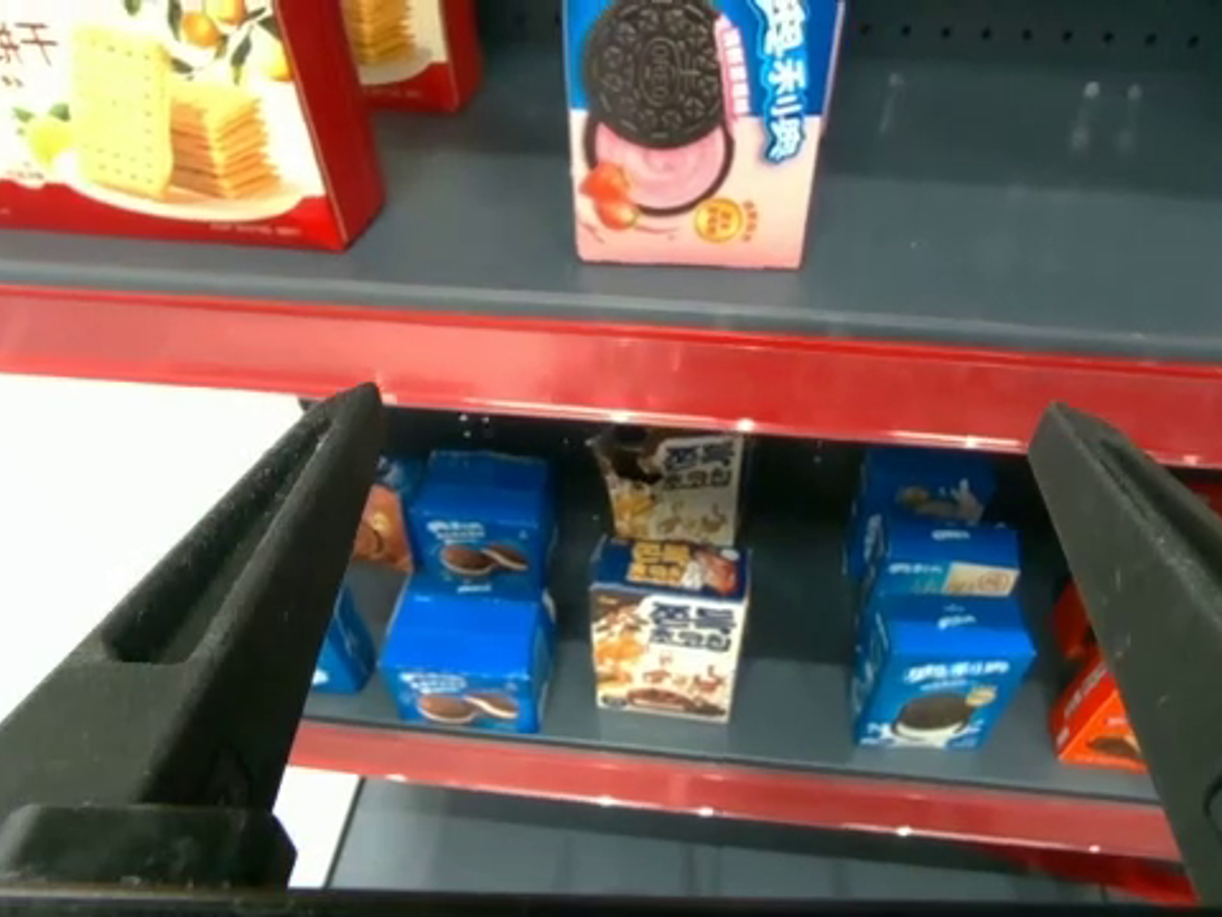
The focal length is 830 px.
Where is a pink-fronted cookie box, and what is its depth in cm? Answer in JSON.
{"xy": [701, 75], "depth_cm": 29.7}
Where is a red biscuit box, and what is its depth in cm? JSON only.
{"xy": [151, 118], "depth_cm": 32.9}
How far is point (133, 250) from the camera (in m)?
0.361
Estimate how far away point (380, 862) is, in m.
0.941
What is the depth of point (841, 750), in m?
0.640
